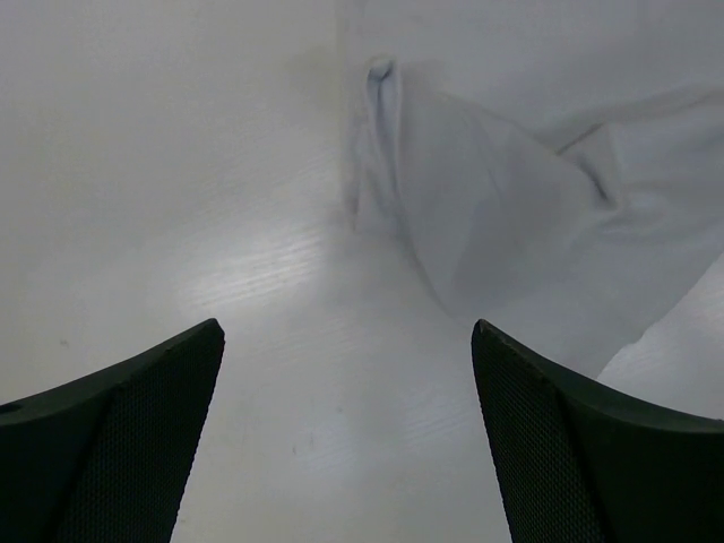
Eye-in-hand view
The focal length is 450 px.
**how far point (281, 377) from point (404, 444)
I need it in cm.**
10.7 centimeters.

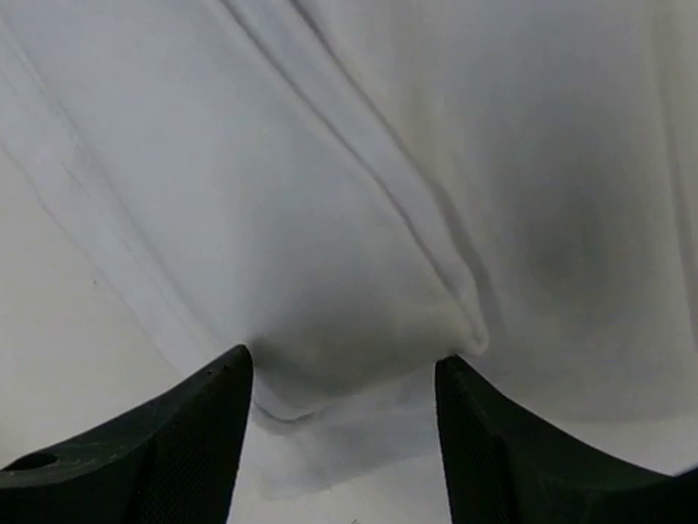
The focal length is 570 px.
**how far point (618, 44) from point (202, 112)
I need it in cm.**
9.8 centimeters.

